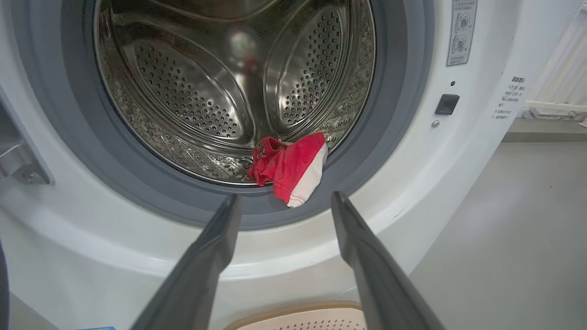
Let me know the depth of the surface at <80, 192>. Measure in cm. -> Approximately 21.3 cm.
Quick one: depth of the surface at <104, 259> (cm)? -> Approximately 24.9 cm.
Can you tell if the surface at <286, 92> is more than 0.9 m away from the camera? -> No.
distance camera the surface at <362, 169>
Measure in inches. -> Approximately 10.8 in.
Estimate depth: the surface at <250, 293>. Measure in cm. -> Approximately 35.3 cm.
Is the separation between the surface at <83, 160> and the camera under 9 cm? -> No.
